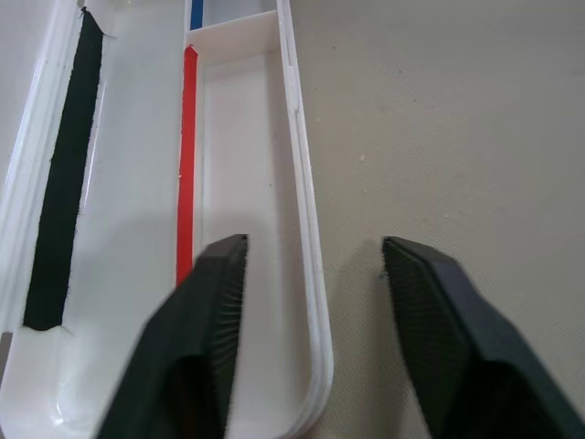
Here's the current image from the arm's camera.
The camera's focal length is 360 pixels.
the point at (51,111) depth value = 13 cm.
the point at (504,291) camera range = 10 cm.
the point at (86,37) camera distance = 15 cm.
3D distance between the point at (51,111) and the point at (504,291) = 16 cm.
